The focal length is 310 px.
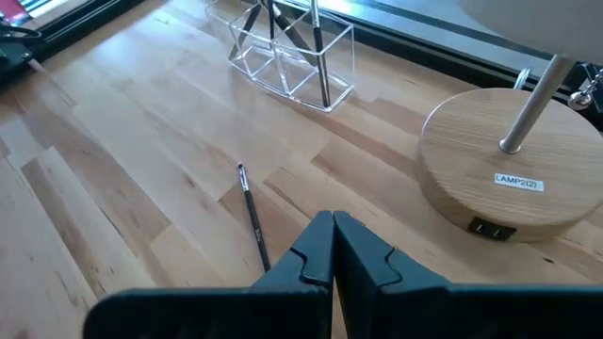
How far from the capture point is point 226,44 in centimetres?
45.7

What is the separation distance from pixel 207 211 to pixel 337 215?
23.0 cm

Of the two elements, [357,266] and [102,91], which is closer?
[357,266]

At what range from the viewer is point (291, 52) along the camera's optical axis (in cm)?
41.8

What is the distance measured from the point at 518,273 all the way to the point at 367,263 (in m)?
0.225

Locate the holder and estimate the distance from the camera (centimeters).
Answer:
[292, 58], 41.0 centimeters

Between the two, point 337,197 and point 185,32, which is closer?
point 337,197

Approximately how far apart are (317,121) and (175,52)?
275 mm

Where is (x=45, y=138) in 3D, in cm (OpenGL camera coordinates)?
(-34.9, 4.2, -40.5)

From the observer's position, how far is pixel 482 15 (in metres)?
0.133

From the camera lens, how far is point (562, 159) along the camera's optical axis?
9.34 inches

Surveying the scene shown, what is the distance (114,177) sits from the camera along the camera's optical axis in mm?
347

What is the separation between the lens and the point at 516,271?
231 millimetres

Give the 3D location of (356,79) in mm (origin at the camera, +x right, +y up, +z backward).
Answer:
(60, 110, -372)

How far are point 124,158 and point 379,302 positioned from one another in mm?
381

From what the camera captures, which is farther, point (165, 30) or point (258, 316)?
point (165, 30)

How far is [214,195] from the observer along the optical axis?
31.3 cm

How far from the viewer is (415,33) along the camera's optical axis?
377 mm
